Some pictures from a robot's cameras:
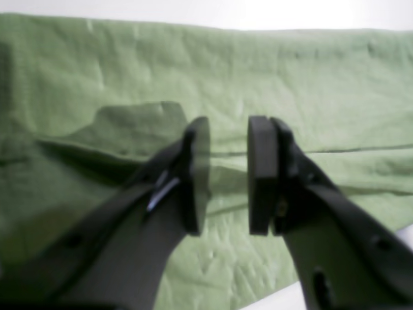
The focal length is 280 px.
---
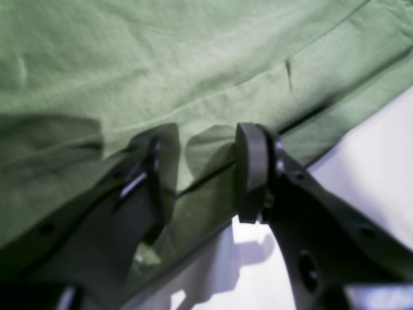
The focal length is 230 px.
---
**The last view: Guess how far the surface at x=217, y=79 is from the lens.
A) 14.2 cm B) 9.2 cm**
A

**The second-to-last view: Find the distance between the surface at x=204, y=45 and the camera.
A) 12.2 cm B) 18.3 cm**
B

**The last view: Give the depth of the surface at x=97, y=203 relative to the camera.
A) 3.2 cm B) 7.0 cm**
B

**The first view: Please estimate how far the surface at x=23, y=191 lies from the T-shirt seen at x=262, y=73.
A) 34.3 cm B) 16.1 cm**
B

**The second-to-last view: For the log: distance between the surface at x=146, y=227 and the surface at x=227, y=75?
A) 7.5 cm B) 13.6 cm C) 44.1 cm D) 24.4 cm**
B

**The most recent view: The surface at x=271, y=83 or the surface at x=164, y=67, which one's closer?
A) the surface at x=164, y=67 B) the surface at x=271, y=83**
A

